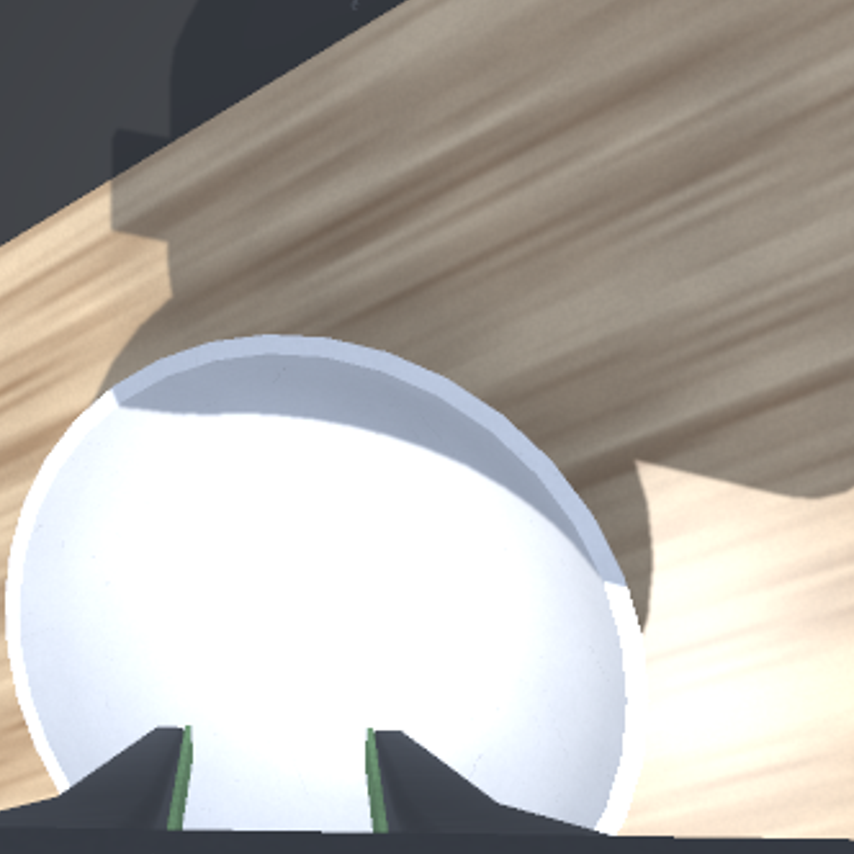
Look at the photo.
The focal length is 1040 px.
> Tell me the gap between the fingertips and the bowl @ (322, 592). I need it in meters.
~0.077m
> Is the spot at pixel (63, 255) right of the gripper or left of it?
left
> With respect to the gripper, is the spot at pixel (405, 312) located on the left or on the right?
right
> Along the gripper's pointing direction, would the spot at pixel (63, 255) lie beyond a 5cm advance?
yes
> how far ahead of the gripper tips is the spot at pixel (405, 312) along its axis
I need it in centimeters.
~7.8cm
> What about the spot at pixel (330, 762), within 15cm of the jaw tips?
yes
